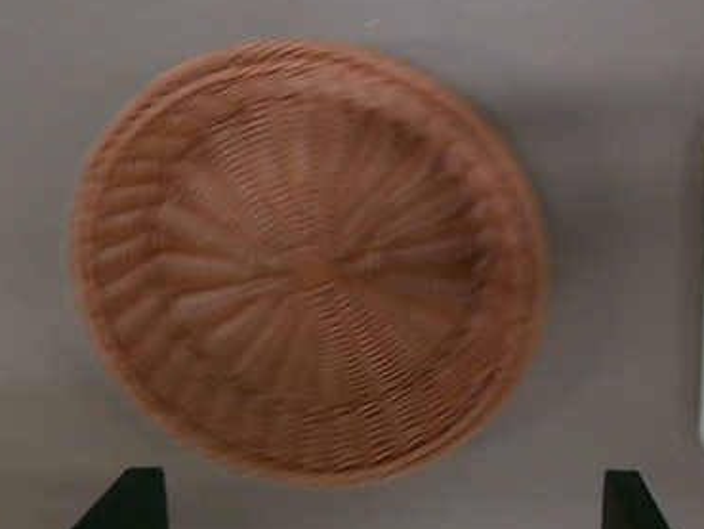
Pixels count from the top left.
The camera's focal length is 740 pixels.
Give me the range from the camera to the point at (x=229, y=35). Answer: 47 centimeters.
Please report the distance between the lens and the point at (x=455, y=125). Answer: 41 centimeters.
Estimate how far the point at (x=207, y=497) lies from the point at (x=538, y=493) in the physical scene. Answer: 26 centimeters.
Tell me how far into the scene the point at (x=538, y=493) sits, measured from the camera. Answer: 56 centimeters.
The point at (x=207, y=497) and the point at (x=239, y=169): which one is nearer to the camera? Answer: The point at (x=239, y=169).
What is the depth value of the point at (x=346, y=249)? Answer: 50 centimeters.
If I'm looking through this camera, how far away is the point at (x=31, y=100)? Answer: 51 centimeters.
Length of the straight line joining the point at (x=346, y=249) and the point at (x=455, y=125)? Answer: 12 centimeters.
